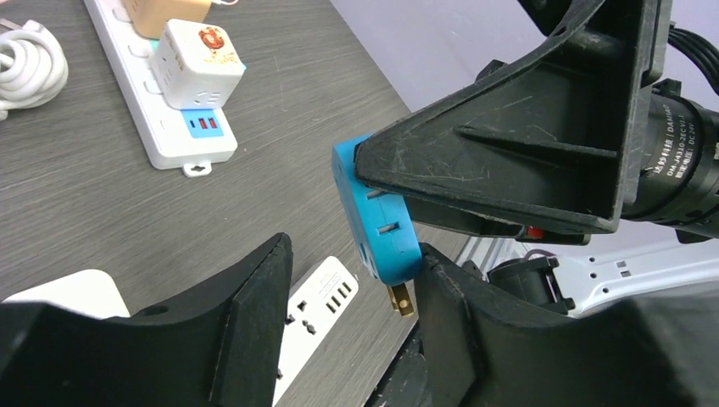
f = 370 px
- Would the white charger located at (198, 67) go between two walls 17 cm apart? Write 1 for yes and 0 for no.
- 1
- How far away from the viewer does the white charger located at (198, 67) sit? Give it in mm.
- 310 mm
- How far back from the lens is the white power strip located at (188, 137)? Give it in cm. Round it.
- 34 cm
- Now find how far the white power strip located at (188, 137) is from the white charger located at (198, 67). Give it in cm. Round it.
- 7 cm
